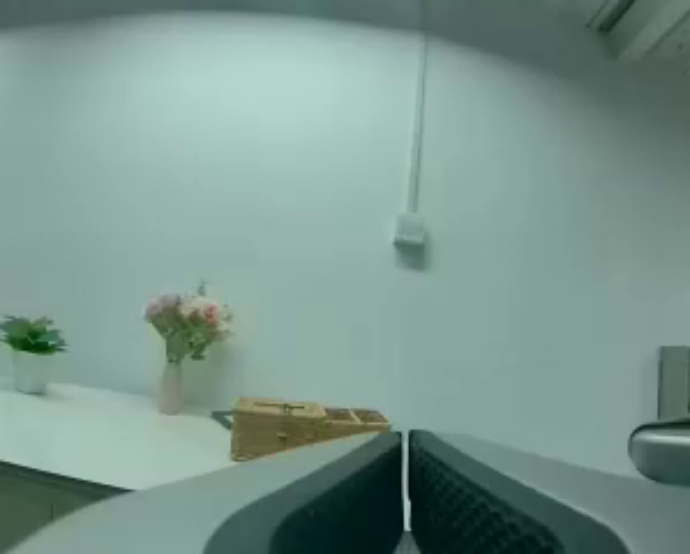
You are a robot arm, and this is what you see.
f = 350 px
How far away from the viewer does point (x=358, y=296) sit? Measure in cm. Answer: 105.4
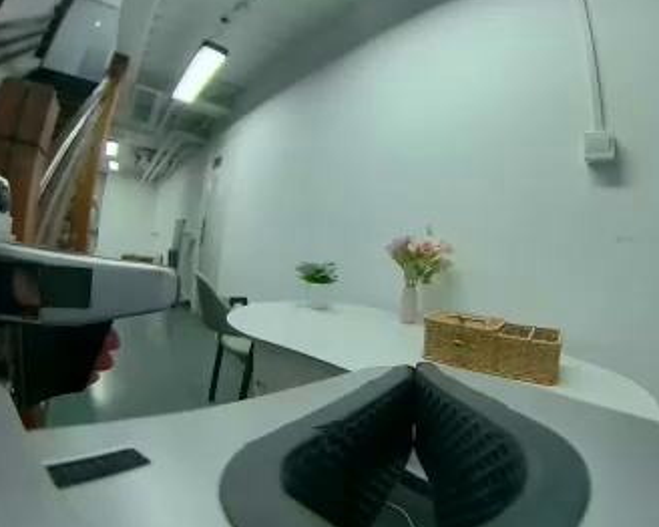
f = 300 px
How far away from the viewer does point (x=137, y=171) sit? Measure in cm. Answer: 498.0
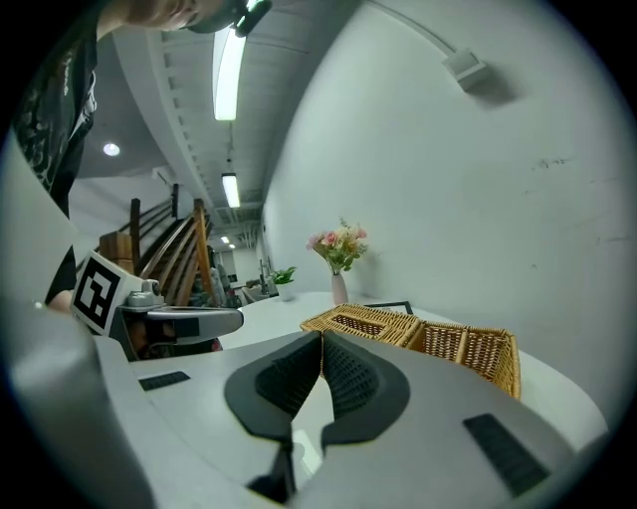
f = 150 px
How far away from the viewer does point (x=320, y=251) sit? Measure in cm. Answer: 58.5
